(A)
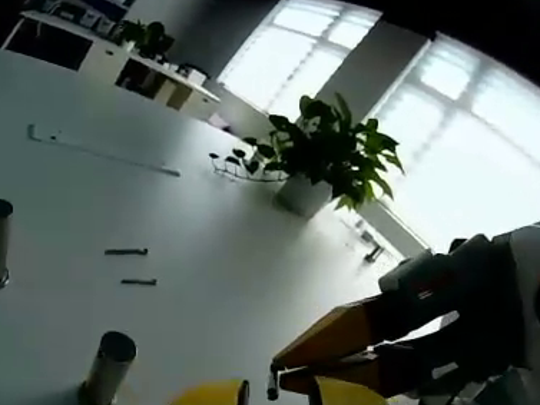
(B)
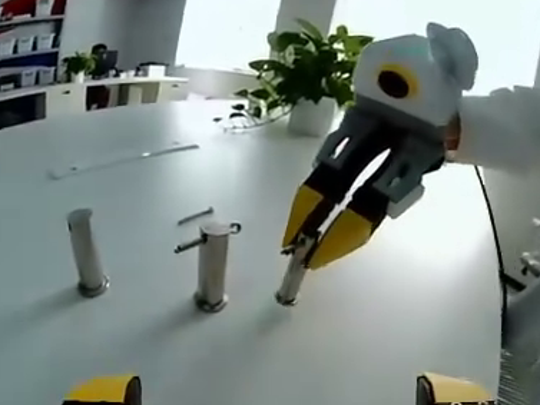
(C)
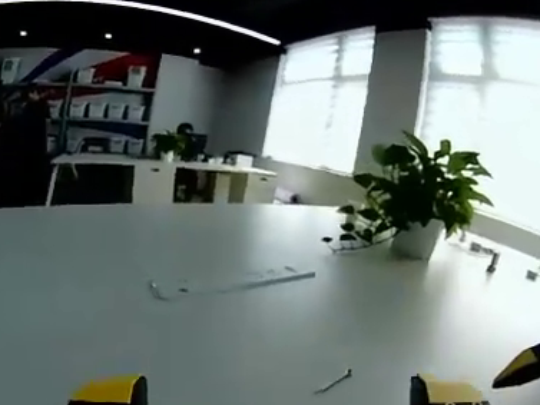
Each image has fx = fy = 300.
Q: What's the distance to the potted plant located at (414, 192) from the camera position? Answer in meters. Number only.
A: 0.75
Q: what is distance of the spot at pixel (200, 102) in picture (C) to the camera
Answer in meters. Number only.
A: 5.32
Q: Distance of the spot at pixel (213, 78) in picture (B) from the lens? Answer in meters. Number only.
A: 3.51
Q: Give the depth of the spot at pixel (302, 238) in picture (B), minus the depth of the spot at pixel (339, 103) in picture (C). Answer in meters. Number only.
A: -3.24
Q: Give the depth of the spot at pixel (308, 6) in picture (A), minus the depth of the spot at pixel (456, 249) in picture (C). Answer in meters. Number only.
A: 2.51
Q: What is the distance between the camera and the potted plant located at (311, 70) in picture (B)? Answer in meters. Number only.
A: 0.79
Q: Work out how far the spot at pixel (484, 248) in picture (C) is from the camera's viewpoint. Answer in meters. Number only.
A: 1.09
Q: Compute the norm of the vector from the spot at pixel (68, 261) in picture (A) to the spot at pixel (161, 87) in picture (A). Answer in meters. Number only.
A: 3.59
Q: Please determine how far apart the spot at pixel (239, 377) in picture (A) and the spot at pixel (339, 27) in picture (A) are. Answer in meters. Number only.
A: 3.84
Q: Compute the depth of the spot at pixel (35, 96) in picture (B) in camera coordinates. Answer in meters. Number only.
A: 2.02
